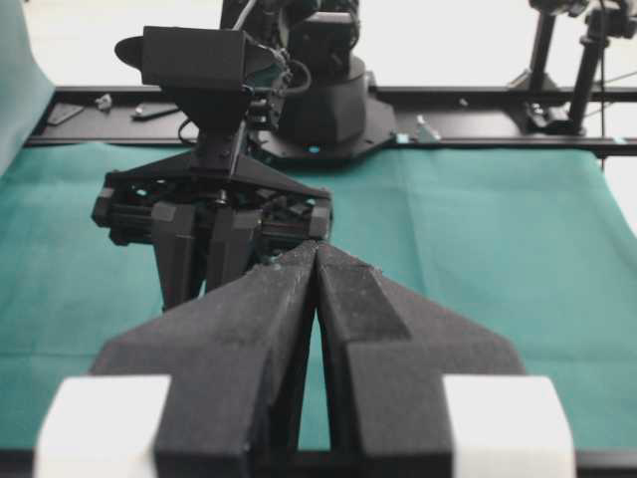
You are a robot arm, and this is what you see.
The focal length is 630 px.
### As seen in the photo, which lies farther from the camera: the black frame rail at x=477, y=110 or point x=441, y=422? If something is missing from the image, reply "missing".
black frame rail at x=477, y=110

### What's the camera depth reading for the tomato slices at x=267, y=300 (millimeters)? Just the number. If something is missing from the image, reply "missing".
missing

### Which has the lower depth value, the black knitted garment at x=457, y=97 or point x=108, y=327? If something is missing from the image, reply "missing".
missing

